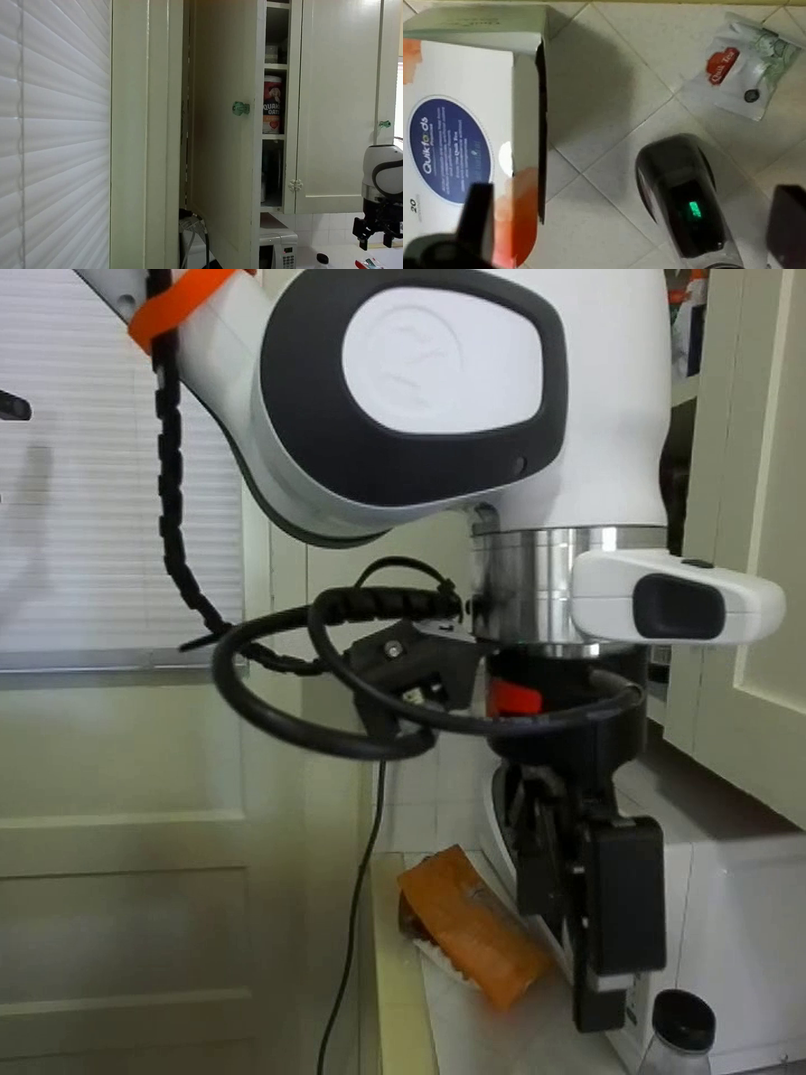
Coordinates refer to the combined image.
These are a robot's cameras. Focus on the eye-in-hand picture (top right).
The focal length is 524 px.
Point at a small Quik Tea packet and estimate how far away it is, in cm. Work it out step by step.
Pixel: (745, 68)
Endpoints: (722, 108), (767, 29)
Apparent span = √((767 − 722)² + (108 − 29)²) = 91 px
True span ≈ 7.6 cm
Distance = focal length × true span / apparent span = 524 × 7.6 / 91 = 43.8 cm
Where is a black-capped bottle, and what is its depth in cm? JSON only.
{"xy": [697, 224], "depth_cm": 37.0}
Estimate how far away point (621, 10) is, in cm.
42.3
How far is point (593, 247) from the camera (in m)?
0.515
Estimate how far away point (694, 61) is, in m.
0.436
